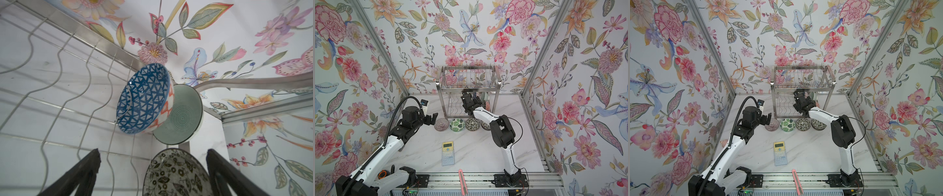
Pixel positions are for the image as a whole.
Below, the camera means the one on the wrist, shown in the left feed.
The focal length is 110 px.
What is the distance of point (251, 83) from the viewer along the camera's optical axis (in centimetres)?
17.3

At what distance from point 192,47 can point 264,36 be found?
6.10 inches

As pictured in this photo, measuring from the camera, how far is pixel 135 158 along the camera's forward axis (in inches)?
8.53

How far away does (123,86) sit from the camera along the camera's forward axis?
257 mm

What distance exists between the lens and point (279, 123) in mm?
400

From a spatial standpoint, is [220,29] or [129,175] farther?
[220,29]

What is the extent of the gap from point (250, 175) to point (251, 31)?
0.47 metres

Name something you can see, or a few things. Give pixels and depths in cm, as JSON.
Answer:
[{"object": "pale green bowl", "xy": [183, 117], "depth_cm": 20.3}]

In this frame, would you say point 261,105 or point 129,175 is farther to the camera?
point 261,105

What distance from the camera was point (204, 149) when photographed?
350mm

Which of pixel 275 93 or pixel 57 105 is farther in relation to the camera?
pixel 275 93

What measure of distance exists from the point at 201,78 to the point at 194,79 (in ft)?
0.08

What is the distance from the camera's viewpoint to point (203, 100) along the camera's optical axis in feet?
1.57

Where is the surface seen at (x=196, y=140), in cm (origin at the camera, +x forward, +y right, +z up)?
(34.7, 14.2, -14.1)

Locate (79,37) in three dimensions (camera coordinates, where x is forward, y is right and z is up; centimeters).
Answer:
(21.3, -14.2, 10.0)

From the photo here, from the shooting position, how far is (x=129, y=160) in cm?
20.9

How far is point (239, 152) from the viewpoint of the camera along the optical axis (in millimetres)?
461

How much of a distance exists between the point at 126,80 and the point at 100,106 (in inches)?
3.29
